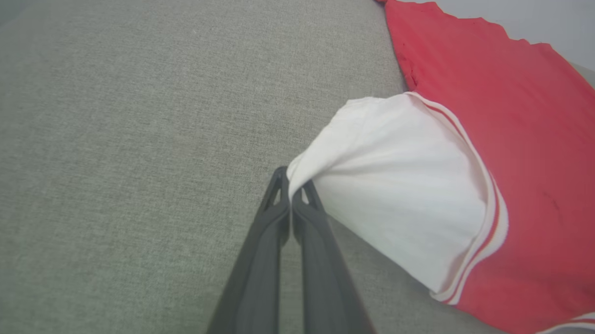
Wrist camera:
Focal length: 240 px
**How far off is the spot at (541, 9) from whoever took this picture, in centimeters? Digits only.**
49.5

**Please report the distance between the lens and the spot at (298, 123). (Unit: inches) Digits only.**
7.3

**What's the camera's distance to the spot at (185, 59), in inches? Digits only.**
8.0

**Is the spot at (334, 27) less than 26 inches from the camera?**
yes

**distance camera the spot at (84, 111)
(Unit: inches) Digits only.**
6.5

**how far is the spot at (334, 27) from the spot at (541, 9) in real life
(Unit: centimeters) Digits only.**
60.3

